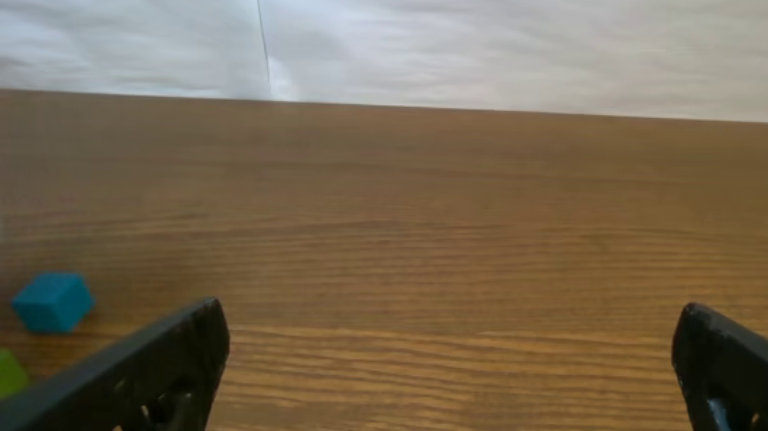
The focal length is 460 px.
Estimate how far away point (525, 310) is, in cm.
33.5
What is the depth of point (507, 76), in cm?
61.9
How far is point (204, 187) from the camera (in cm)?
44.9
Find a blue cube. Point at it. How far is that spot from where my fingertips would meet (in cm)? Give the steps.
Where the fingertips would meet: pixel (448, 324), depth ~ 9.9 cm
Blue cube: pixel (52, 301), depth ~ 28.9 cm
Ahead = object depth - fingertip depth = 28.9 - 9.9 = 19.0 cm
Right of the fingertips ~ -25.0 cm
Down from the fingertips ~ 4.4 cm
Straight-line distance = sqrt(ahead**2 + right**2 + down**2) = sqrt(19.0**2 + (-25.0)**2 + 4.4**2) = 31.7 cm
